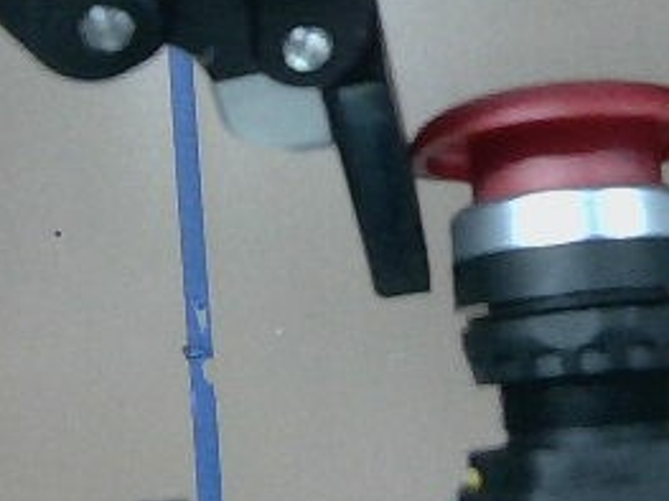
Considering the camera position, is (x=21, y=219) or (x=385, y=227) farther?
(x=21, y=219)

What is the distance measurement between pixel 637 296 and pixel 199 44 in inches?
2.34

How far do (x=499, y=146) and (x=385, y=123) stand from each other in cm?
2.3

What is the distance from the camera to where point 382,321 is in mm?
473

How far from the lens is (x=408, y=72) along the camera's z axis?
0.470 metres

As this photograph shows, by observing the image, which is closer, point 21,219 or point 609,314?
point 609,314

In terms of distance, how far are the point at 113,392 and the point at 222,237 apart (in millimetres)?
76

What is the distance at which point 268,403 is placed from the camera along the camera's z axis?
0.483m

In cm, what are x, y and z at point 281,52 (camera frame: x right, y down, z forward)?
(-0.5, -2.0, 11.7)

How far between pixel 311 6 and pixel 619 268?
0.051 meters

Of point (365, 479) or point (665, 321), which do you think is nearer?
point (665, 321)

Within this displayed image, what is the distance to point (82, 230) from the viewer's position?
498mm

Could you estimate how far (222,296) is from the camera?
486mm

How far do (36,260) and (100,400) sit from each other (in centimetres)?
6.3

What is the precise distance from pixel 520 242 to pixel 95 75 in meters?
0.054

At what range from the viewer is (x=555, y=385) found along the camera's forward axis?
0.466ft

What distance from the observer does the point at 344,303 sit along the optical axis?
0.476 meters

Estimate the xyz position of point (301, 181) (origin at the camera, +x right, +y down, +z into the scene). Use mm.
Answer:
(-13, -28, 479)

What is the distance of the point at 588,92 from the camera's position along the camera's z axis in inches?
5.43

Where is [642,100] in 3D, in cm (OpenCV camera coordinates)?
(3.7, -1.8, 13.8)

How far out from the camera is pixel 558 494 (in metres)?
0.137
